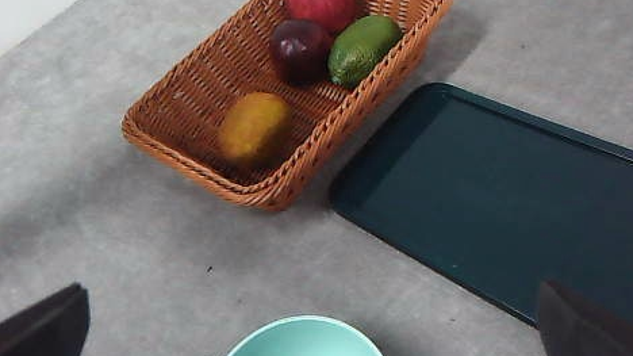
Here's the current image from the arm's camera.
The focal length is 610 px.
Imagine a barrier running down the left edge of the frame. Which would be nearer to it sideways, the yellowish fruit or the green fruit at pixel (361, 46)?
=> the yellowish fruit
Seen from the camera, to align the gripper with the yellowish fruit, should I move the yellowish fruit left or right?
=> right
